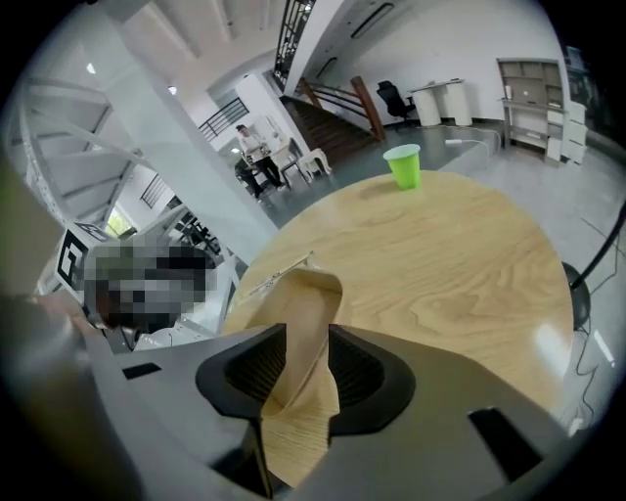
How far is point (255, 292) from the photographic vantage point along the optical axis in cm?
30.2

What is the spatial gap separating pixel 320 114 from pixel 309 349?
4401 millimetres

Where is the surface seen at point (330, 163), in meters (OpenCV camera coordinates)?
(0.323, -1.531, 2.372)

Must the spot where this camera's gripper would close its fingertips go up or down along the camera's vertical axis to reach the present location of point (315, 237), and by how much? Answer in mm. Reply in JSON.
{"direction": "up", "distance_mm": 83}

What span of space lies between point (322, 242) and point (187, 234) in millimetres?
3595

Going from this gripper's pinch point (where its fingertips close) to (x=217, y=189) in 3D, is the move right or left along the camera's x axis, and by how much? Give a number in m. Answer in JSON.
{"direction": "left", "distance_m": 0.395}

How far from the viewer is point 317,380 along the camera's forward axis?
126 mm

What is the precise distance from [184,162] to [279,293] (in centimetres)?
68.2

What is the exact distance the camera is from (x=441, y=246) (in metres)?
0.15

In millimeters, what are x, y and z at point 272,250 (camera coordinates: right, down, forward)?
(-105, 0, 387)

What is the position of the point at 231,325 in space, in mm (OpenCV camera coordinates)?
(-172, 160, 276)

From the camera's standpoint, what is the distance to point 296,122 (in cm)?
187.9

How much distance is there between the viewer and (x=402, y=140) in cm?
182.1

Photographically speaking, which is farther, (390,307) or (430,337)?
(390,307)

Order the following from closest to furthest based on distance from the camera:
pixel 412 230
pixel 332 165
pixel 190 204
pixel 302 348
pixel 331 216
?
pixel 302 348, pixel 412 230, pixel 331 216, pixel 190 204, pixel 332 165

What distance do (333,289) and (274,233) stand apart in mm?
690

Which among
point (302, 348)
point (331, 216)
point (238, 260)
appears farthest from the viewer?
point (238, 260)

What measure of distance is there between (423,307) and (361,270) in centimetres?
9.2

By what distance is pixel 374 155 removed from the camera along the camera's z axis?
74.65 inches

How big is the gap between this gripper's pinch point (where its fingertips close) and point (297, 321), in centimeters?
9.2

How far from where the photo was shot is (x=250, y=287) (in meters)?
0.33

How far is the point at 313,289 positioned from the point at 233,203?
0.59 m

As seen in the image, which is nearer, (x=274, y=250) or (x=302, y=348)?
(x=302, y=348)

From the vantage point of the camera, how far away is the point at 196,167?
1.544 ft

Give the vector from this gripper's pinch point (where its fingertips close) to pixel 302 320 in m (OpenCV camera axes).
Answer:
(-0.005, 0.040, 0.080)

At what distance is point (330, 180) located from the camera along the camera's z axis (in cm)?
198.9

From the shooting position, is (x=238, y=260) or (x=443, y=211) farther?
(x=238, y=260)
